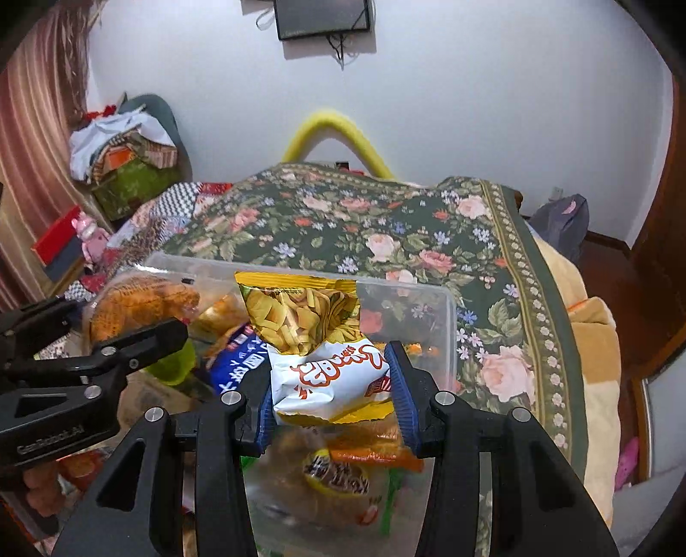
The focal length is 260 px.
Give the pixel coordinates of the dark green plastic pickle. No dark green plastic pickle visible.
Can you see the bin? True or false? True.
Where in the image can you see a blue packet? column 236, row 364
